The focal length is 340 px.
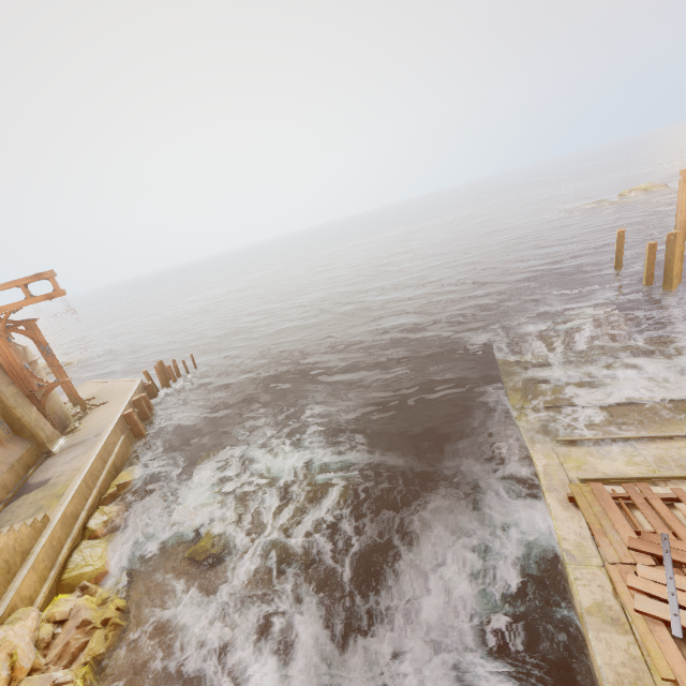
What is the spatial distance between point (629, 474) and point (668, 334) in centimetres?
1021

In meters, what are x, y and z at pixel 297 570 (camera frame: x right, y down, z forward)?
(-1.11, 5.53, 8.33)

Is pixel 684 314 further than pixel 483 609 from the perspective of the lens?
Yes

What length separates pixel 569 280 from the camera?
23.6 metres

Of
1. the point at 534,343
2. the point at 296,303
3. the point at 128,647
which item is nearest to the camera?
the point at 128,647

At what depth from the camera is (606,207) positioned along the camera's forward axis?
1638 inches

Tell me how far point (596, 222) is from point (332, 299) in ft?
101

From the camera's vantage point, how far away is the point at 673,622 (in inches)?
183

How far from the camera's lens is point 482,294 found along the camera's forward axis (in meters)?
25.7

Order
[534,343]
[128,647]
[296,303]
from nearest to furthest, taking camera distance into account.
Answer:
[128,647]
[534,343]
[296,303]

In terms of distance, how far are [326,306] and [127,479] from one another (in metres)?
25.1

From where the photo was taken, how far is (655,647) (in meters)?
4.48

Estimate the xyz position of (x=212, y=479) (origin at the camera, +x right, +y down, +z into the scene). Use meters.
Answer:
(-4.77, 5.00, 12.55)

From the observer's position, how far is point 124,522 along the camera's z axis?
11344 millimetres

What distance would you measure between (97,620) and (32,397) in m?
10.4

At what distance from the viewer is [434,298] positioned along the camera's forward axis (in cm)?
2795

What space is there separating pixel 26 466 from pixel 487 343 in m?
20.4

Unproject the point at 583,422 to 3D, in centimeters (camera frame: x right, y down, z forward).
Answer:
(683, 227, 974)

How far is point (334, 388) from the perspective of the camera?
58.6 ft

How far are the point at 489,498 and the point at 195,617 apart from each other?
766 centimetres

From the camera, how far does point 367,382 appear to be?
693 inches

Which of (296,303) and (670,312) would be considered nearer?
(670,312)

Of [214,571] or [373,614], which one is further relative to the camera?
[214,571]
